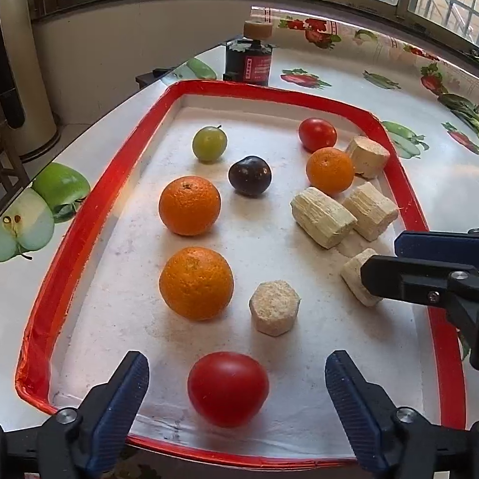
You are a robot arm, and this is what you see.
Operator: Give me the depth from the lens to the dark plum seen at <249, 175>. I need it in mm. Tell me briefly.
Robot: It's about 186 mm away.
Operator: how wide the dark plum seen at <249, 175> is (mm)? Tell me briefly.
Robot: Something like 28 mm.
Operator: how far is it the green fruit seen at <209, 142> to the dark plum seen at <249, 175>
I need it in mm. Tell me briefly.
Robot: roughly 48 mm
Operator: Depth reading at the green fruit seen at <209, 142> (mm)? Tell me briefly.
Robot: Approximately 205 mm.
